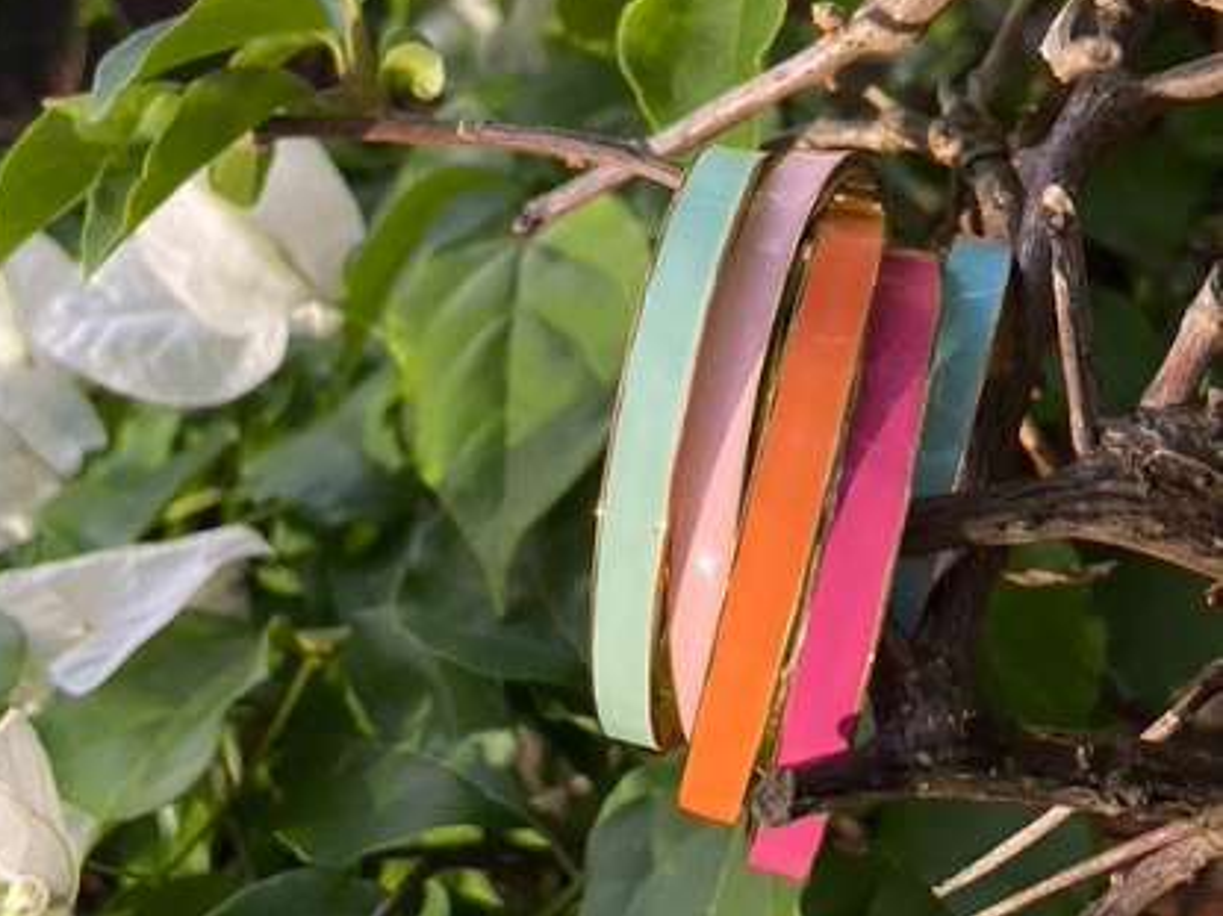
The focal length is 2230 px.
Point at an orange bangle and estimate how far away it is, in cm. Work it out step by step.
Pixel: (785, 513)
Endpoints: (708, 814), (867, 201)
Span in pixels = sqrt((867 - 708)**2 + (814 - 201)**2) = 633 px
Real span ~ 6.1 cm
Distance = focal length * real span / span in pixels = 2230 * 6.1 / 633 = 21.5 cm
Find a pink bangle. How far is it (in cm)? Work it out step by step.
Pixel: (856, 546)
Endpoints: (785, 876), (920, 257)
Span in pixels = sqrt((920 - 785)**2 + (876 - 257)**2) = 634 px
Real span ~ 6.2 cm
Distance = focal length * real span / span in pixels = 2230 * 6.2 / 634 = 21.8 cm
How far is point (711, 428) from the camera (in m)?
0.220
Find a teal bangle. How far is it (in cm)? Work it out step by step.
Pixel: (658, 443)
Endpoints: (605, 731), (711, 148)
Span in pixels = sqrt((711 - 605)**2 + (731 - 148)**2) = 593 px
Real span ~ 5.8 cm
Distance = focal length * real span / span in pixels = 2230 * 5.8 / 593 = 21.8 cm
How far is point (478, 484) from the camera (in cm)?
33.4
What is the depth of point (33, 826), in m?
0.306
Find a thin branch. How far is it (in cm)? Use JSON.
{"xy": [894, 4], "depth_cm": 25.9}
